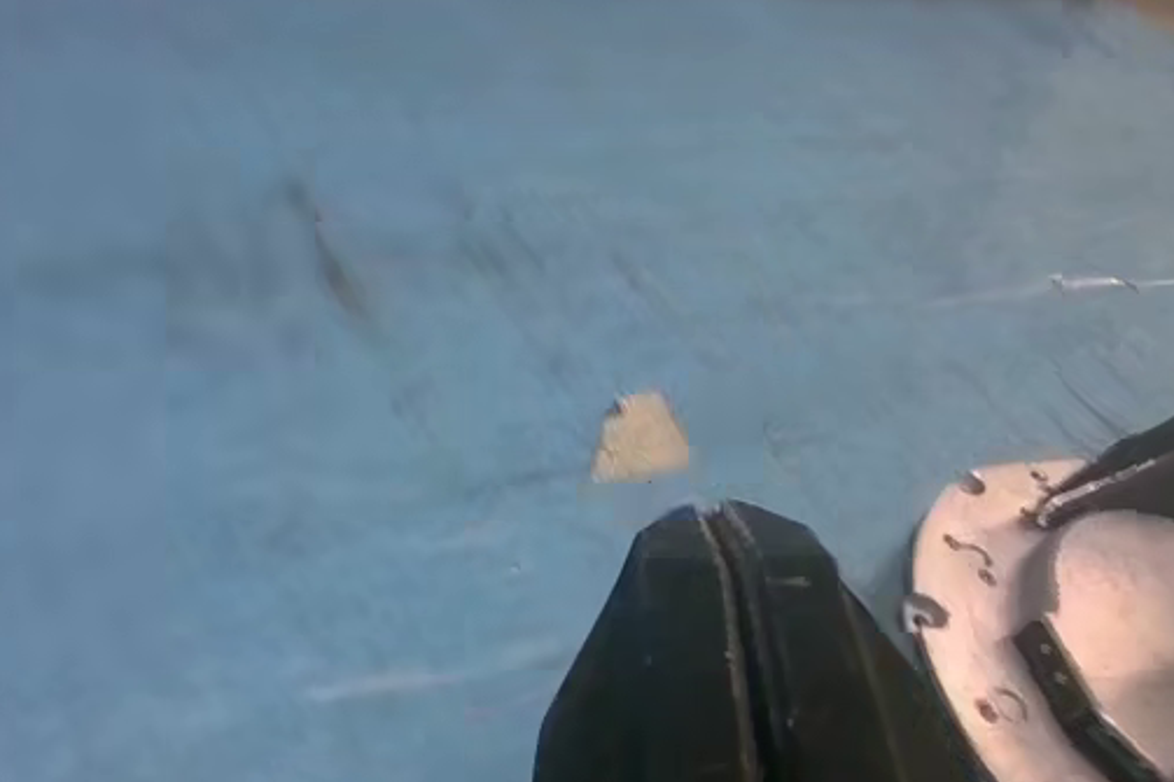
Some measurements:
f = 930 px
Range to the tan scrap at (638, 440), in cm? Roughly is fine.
The tan scrap at (638, 440) sits about 22 cm away.
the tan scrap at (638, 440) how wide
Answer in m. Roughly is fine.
Looks like 0.02 m.
